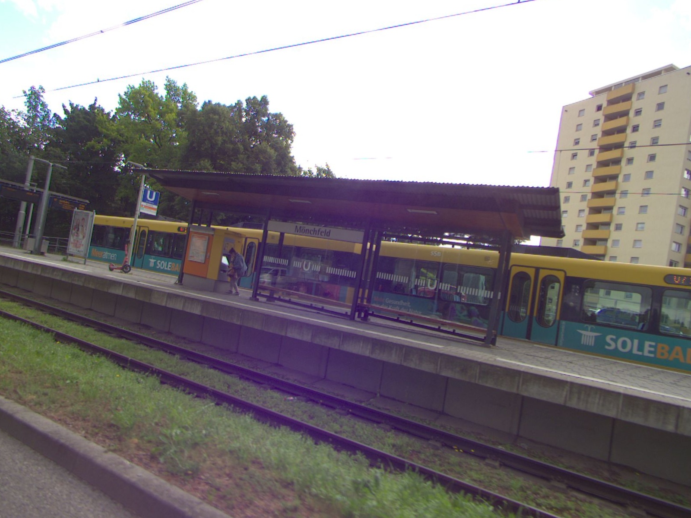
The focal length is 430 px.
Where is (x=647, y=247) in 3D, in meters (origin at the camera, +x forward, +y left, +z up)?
(71.00, -48.20, 1.73)

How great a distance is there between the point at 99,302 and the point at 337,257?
7.91 metres

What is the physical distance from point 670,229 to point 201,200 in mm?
77410

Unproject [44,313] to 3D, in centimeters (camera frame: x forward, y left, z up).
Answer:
(1083, 796, -137)

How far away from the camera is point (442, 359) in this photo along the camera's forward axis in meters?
6.83

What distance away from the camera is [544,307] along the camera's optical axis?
14.6 metres

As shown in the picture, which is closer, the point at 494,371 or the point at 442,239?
the point at 494,371

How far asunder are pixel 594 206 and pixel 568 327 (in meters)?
78.8

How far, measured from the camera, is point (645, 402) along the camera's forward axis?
5.58 meters

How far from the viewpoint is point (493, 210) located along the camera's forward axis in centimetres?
840

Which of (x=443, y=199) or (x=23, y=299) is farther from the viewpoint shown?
(x=23, y=299)

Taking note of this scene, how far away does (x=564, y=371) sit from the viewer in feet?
22.8

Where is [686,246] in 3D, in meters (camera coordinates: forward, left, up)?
(70.04, -53.48, 1.82)

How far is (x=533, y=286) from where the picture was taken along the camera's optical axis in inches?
492

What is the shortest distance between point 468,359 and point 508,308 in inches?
265

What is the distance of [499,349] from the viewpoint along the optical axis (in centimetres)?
924

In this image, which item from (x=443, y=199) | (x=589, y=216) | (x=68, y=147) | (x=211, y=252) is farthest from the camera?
(x=589, y=216)

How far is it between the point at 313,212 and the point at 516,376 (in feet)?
23.5

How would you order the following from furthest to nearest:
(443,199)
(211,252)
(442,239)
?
1. (211,252)
2. (442,239)
3. (443,199)

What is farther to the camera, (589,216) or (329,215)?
(589,216)

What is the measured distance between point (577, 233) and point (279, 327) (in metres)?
86.5

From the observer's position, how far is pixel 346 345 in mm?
7611

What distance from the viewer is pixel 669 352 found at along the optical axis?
10863 millimetres
